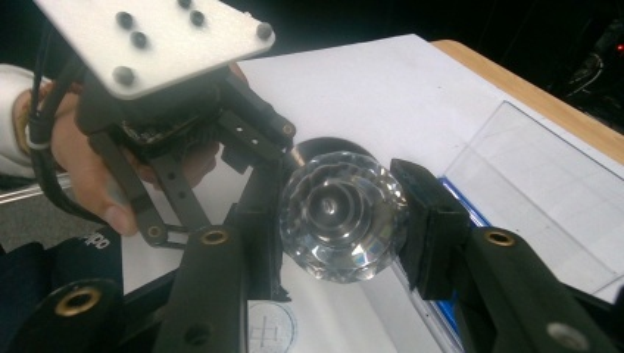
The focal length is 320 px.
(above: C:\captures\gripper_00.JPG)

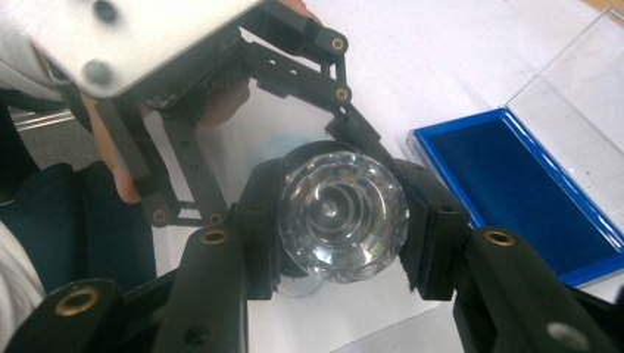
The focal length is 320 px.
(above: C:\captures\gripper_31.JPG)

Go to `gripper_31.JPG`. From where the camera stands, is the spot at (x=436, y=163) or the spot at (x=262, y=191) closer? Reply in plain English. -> Of the spot at (x=436, y=163) and the spot at (x=262, y=191), the camera is closer to the spot at (x=262, y=191).
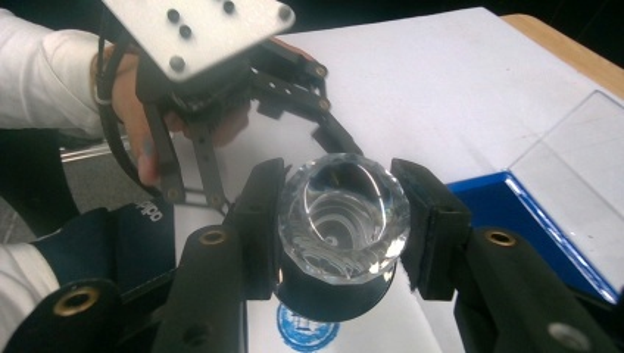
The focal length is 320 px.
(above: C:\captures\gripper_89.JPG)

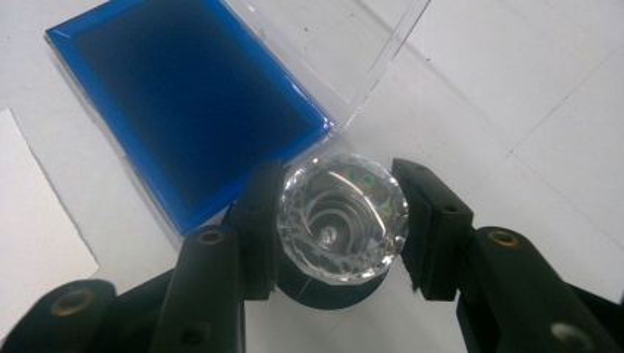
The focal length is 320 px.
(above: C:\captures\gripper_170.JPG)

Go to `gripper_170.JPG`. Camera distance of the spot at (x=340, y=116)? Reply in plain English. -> The camera is separated from the spot at (x=340, y=116) by 17.1cm.
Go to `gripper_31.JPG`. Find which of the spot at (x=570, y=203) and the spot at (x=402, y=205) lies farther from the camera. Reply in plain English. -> Of the spot at (x=570, y=203) and the spot at (x=402, y=205), the more distant from the viewpoint is the spot at (x=570, y=203).
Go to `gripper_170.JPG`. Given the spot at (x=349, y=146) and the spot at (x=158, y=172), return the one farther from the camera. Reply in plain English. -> Checking the spot at (x=349, y=146) against the spot at (x=158, y=172), the farther from the camera turns out to be the spot at (x=349, y=146).
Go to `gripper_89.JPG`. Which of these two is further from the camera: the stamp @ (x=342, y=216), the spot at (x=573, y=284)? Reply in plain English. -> Seen from the camera, of the stamp @ (x=342, y=216) and the spot at (x=573, y=284) the further one is the spot at (x=573, y=284).
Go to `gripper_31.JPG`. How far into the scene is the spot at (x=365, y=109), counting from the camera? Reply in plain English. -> The camera sees the spot at (x=365, y=109) at a depth of 27.5cm.
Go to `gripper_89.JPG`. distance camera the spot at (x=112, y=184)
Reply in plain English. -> Along the camera's viewing axis, the spot at (x=112, y=184) is 111.2cm out.
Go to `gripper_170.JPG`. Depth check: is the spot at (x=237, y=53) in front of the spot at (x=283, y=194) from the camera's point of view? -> No.
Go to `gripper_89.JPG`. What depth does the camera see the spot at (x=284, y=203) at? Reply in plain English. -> Measured from the camera, the spot at (x=284, y=203) is 8.9cm away.
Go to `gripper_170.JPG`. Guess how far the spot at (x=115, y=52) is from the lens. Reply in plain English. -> The depth at the spot at (x=115, y=52) is 16.2cm.
